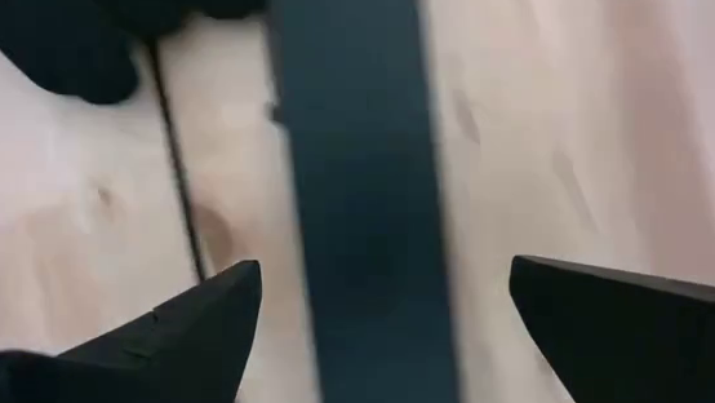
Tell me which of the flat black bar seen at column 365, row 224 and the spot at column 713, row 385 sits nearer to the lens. The spot at column 713, row 385 is the nearer one.
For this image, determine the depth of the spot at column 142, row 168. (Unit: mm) 144 mm.
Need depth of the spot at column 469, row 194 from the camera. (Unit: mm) Somewhere near 146 mm.
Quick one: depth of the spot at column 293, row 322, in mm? It's about 148 mm away.
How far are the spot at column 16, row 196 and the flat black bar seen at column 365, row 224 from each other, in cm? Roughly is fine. That's roughly 12 cm.
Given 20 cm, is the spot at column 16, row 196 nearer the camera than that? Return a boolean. True
